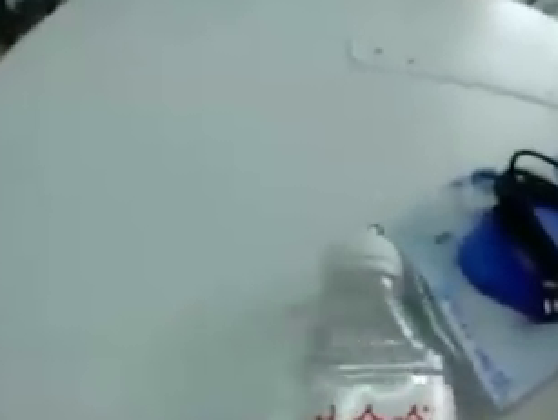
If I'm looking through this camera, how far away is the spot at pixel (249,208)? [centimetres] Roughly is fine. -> Approximately 21 cm.
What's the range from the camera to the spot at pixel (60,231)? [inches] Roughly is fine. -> Approximately 8 in.
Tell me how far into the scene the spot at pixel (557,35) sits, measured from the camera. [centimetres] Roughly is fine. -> Approximately 64 cm.
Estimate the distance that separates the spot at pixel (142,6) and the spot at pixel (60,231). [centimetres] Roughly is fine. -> Approximately 41 cm.
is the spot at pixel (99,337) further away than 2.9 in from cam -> Yes.
